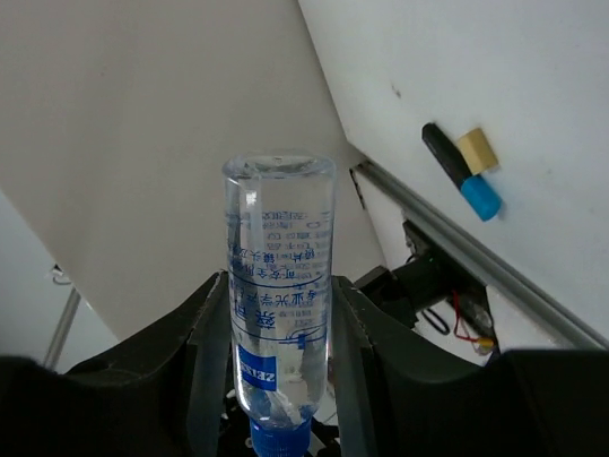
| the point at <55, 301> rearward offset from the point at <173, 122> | 1152 millimeters |
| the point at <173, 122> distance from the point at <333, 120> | 275 millimeters |
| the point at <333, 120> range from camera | 781 millimeters |
